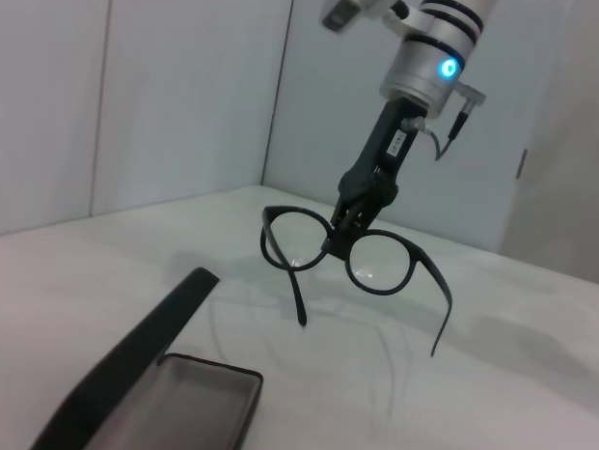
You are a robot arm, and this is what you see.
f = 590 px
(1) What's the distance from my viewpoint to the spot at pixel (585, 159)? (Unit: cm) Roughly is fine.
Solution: Approximately 85 centimetres.
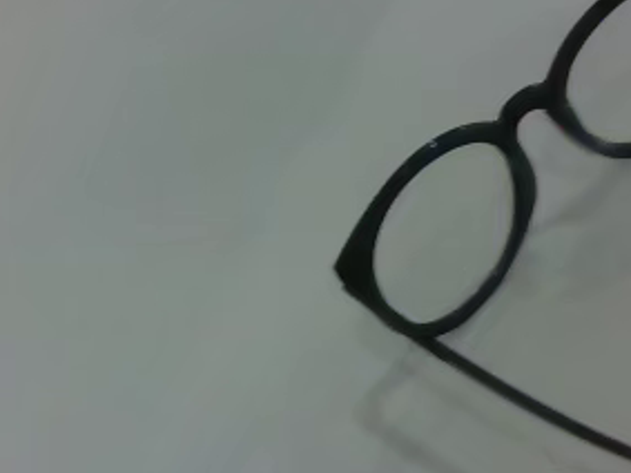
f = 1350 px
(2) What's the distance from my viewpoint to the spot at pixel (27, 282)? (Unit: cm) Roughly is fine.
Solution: Approximately 52 centimetres.
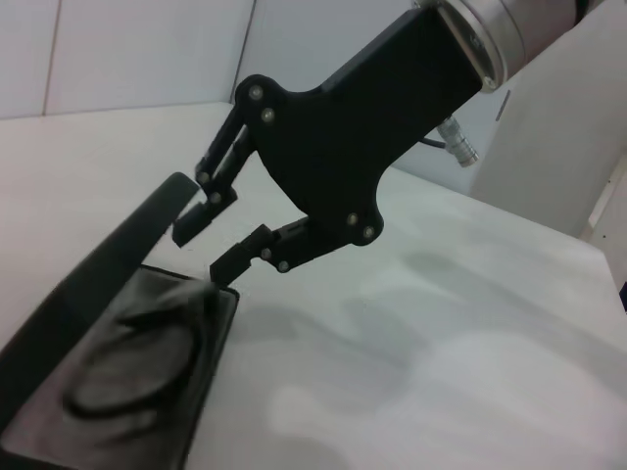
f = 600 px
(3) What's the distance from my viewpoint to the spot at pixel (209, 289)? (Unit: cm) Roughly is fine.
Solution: Approximately 37 centimetres.
